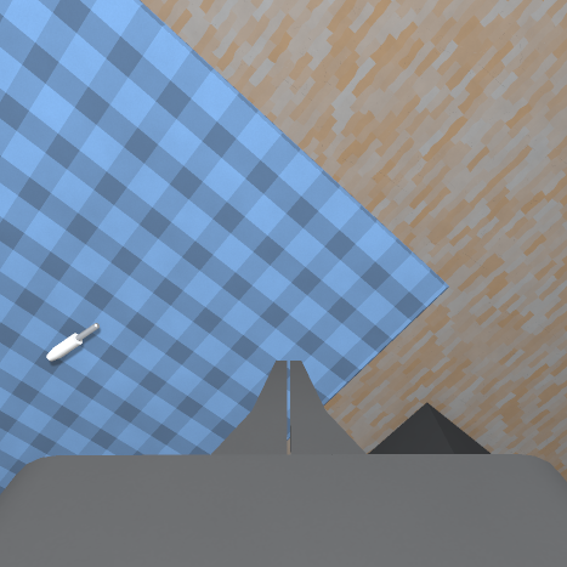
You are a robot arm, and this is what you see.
**Let me know the depth of point (x=538, y=247).**
49.6 in

**Measure how far point (x=228, y=86) and the plug at pixel (x=71, y=342) are from each other.**
7.5 in

**How far from the camera would you say the plug at pixel (x=71, y=342) is?**
11.6 in

**Depth estimate for point (x=262, y=98), please.**
44.1 in

**Report the point-to-point distance between point (x=538, y=247) and point (x=61, y=79).**
52.1 in

**What's the z-distance of point (x=165, y=207) from the camera?**
10.8 in

**How far does the camera sit from point (x=4, y=98)?**
9.9 in

